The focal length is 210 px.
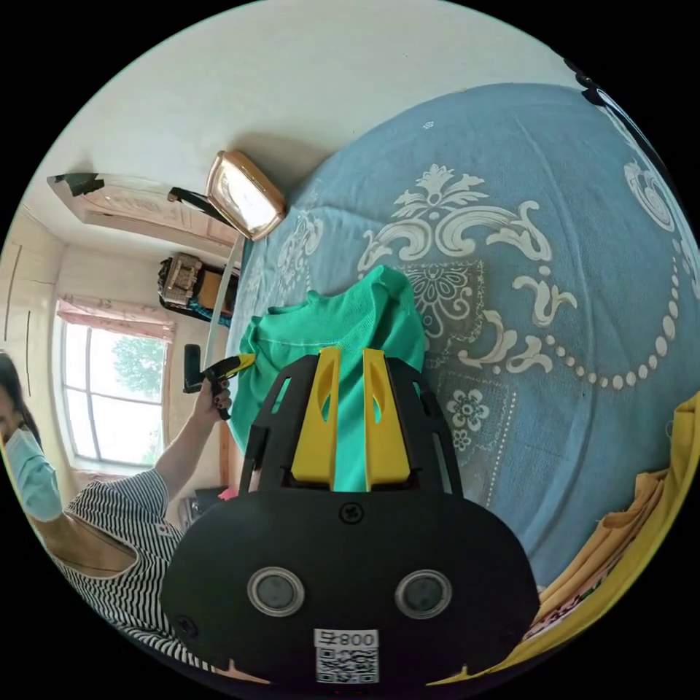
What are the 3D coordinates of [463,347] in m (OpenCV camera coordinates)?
(0.104, -0.008, 0.178)

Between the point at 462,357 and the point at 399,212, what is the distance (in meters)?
0.224

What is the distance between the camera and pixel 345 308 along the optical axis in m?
0.277

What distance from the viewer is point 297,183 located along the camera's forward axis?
0.597 metres

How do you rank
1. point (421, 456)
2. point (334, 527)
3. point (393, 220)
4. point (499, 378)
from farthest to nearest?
point (393, 220) → point (499, 378) → point (421, 456) → point (334, 527)

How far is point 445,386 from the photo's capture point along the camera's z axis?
18.5 cm

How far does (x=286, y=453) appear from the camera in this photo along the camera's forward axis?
6.4 centimetres

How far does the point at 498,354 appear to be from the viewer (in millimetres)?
153

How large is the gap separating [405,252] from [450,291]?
0.286ft

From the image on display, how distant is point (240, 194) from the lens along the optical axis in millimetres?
605

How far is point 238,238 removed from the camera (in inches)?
34.32

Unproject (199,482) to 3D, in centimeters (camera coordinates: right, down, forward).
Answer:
(-281.6, 230.8, 266.7)

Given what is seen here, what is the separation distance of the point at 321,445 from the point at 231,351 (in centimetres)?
96.2

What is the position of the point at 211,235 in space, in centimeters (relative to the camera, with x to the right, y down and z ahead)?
(-125.9, -105.8, 137.6)

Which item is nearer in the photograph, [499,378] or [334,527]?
[334,527]

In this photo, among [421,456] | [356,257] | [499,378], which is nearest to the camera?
[421,456]

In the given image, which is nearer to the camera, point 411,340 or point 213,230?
point 411,340

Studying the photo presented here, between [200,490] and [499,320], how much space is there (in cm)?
460.4

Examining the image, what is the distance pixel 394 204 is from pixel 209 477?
4.477 m

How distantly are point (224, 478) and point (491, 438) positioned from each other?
4.434 metres

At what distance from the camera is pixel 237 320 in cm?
85.1

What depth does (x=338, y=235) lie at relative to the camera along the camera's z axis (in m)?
0.355

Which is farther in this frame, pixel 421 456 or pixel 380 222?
pixel 380 222
